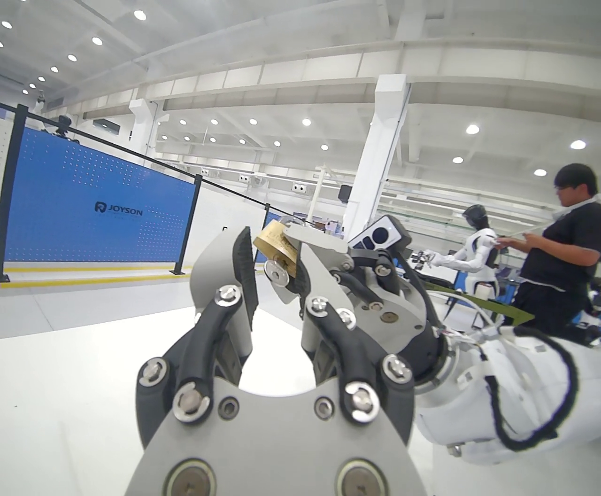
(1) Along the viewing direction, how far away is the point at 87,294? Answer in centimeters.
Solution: Approx. 155.1 cm.
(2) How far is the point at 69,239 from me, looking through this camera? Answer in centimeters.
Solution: Approx. 168.1 cm.
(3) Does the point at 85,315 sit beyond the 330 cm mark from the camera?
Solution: No.
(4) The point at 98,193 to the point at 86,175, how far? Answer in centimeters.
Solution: Approx. 15.9 cm.
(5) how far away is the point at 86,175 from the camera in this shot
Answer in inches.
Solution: Approx. 65.1 in.
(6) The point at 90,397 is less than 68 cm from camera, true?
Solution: Yes.
